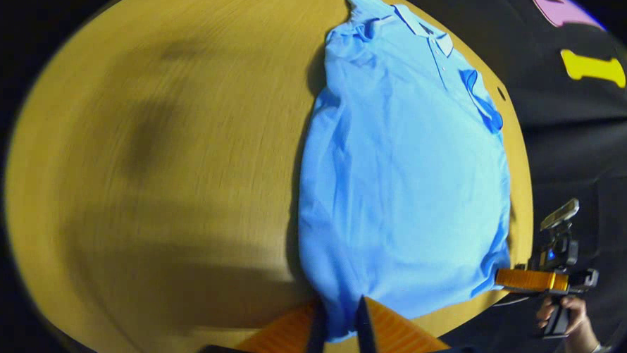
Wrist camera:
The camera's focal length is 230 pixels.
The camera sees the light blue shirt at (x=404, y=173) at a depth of 17.5 cm.
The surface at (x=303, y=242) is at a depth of 12.1 cm.
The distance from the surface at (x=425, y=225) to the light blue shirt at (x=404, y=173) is 5.6 cm.
